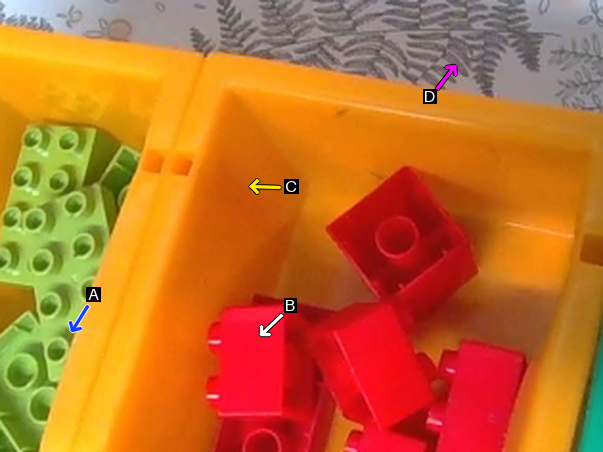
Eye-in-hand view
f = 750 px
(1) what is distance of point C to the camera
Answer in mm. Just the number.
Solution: 239
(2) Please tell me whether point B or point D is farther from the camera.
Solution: point D
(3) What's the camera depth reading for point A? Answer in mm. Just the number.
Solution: 255
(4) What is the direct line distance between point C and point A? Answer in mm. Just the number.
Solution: 79
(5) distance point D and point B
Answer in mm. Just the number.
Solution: 133
